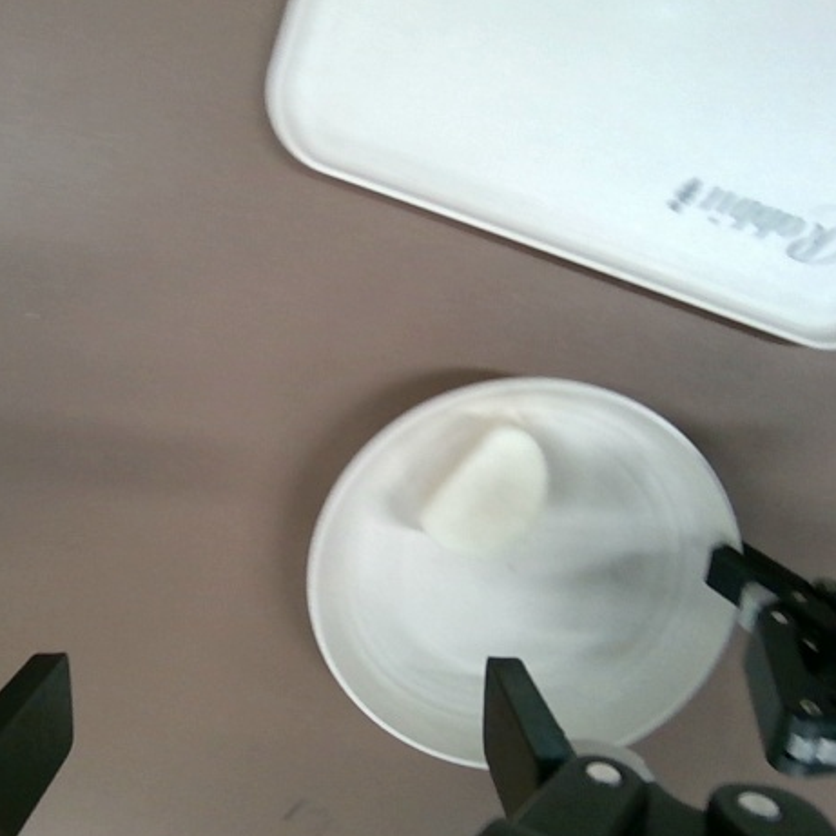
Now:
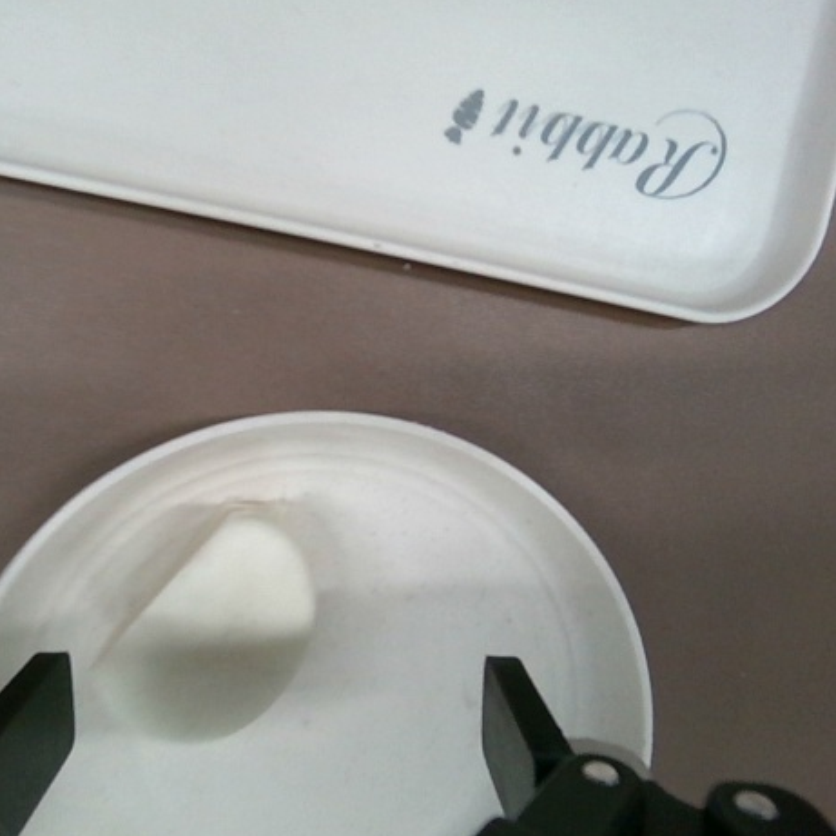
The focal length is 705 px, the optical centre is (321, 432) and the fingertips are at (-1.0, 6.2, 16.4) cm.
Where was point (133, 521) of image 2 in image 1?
[436, 422]
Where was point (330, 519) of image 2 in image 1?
[551, 432]
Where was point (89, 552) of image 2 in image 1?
[410, 437]
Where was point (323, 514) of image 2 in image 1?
[548, 428]
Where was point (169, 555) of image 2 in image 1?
[456, 439]
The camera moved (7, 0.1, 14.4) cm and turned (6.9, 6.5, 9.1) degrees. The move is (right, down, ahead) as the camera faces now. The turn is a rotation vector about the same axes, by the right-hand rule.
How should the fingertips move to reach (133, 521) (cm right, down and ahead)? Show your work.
In image 1: (436, 422)
Lens distortion: small
Corrected for the turn = (436, 422) rotated by (-6.9, -6.5, -9.1) degrees = (359, 495)
Shift in x = 359 − 133 = 226 px
Pixels from centre = 359 − 321 = 38 px
Depth = (focal length × move right − pixels from centre × move ahead) / shift = (705 × 7 − 38 × 14.4) / 226 = (4935 − 547.2) / 226 = 4387.8 / 226 = 19.4 cm
Right of the camera = (x − centre x) × depth / focal length = (133 − 321) × 19.4 / 705 = -5.2 cm
Down from the camera = (y − centre y) × depth / focal length = (521 − 432) × 19.4 / 705 = 2.4 cm
From the fingertips = (right, down, depth) − fingertips = (-5.2, 2.4, 19.4) − (-1.0, 6.2, 16.4) = (-4.2, -3.8, 3.0) cm
Would the fingertips close on that exact spot? no
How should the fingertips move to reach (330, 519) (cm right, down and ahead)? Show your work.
In image 1: (551, 432)
Lens distortion: small
Corrected for the turn = (551, 432) rotated by (-6.9, -6.5, -9.1) degrees = (470, 486)
Shift in x = 470 − 330 = 140 px
Pixels from centre = 470 − 321 = 149 px
Depth = (focal length × move right − pixels from centre × move ahead) / shift = (705 × 7 − 149 × 14.4) / 140 = (4935 − 2145.6) / 140 = 2789.4 / 140 = 19.9 cm
Right of the camera = (x − centre x) × depth / focal length = (330 − 321) × 19.9 / 705 = 0.3 cm
Down from the camera = (y − centre y) × depth / focal length = (519 − 432) × 19.9 / 705 = 2.5 cm
From the fingertips = (right, down, depth) − fingertips = (0.3, 2.5, 19.9) − (-1.0, 6.2, 16.4) = (1.3, -3.7, 3.5) cm
Would the fingertips close on that exact spot? no
